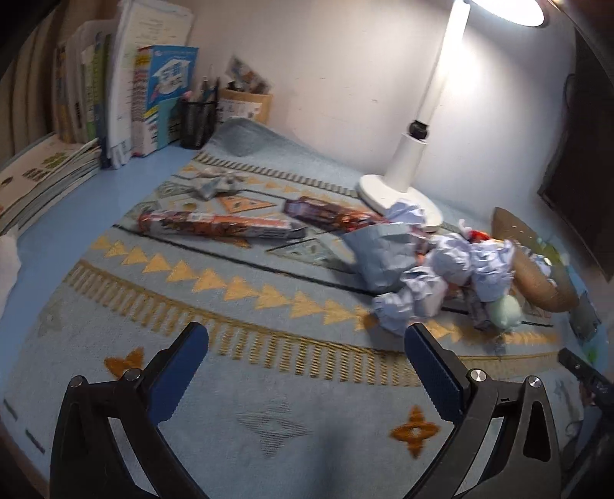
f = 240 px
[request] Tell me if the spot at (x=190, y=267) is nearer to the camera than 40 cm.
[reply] yes
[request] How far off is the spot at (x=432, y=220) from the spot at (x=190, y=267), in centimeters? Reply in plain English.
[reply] They're about 34.5 cm apart.
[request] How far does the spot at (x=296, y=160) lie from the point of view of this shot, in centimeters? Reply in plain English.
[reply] Roughly 40.9 cm from the viewpoint.
